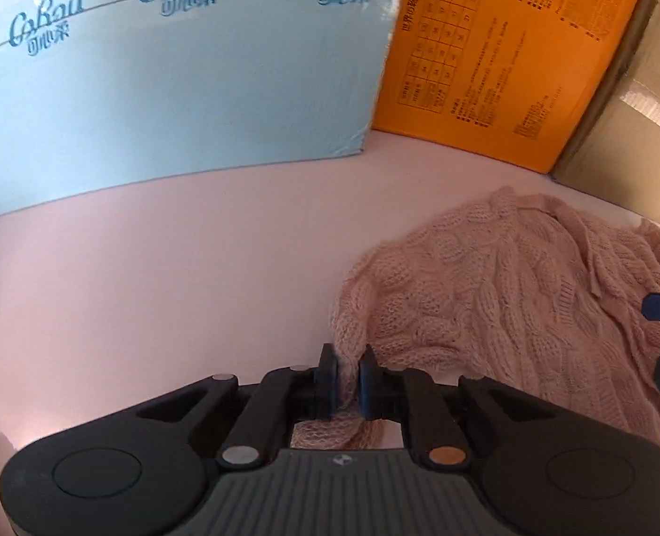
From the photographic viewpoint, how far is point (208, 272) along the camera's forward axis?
19.7 centimetres

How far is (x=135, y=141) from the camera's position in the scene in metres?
0.208

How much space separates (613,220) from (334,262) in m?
0.320

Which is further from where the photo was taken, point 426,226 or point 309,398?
point 426,226

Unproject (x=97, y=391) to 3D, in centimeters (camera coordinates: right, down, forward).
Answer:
(-12.1, 6.4, 14.6)

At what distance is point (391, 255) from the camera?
0.185 metres

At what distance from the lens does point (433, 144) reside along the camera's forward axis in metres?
0.306

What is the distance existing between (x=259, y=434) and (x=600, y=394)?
0.611 ft

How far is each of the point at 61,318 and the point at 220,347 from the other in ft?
0.346

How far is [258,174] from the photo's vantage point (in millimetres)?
252

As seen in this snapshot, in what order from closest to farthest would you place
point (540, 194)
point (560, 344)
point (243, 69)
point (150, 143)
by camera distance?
1. point (560, 344)
2. point (243, 69)
3. point (150, 143)
4. point (540, 194)

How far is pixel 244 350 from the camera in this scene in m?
0.173

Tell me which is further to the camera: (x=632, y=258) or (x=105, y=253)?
(x=632, y=258)

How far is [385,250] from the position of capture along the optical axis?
18.8cm

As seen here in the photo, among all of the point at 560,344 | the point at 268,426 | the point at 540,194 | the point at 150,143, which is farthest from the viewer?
the point at 540,194

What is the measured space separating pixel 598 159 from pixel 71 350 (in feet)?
1.495

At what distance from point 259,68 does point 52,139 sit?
0.156 metres

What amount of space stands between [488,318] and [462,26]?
221mm

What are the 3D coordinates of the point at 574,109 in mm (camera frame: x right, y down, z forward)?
(223, -147, 243)

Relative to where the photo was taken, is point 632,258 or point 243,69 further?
point 632,258

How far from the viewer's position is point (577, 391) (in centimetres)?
14.9

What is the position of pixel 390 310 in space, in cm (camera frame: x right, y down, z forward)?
(2.9, 2.1, 16.9)

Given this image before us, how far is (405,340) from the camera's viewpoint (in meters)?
0.161
